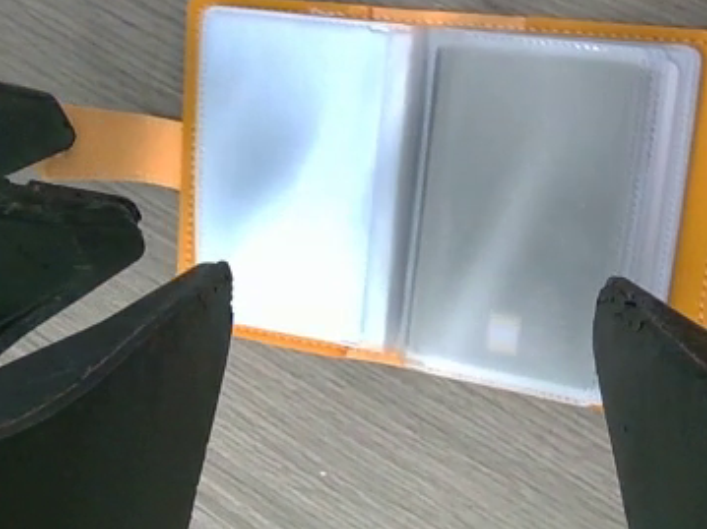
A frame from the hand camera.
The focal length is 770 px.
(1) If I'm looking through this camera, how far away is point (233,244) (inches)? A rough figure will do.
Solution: around 9 in
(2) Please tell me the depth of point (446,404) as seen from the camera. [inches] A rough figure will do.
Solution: around 9 in
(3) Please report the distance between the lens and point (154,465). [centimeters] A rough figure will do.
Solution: around 12 cm
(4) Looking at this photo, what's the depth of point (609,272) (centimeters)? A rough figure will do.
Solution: around 20 cm
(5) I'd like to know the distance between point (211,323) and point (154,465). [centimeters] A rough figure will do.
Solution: around 3 cm
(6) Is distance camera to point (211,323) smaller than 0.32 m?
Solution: yep
